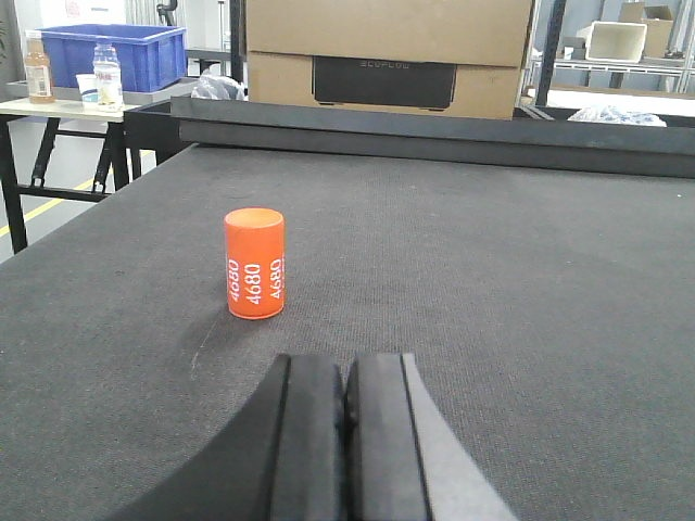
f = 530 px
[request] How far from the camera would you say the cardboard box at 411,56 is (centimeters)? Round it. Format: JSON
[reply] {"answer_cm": 88}
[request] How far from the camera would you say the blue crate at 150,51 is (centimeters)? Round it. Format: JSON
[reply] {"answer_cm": 148}
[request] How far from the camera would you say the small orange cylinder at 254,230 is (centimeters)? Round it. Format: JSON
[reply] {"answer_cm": 39}
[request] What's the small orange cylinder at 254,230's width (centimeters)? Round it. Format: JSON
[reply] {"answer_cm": 4}
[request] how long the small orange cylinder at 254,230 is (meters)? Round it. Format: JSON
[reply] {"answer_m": 0.09}
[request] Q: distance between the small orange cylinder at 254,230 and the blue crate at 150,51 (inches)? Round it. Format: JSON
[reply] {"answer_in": 50}
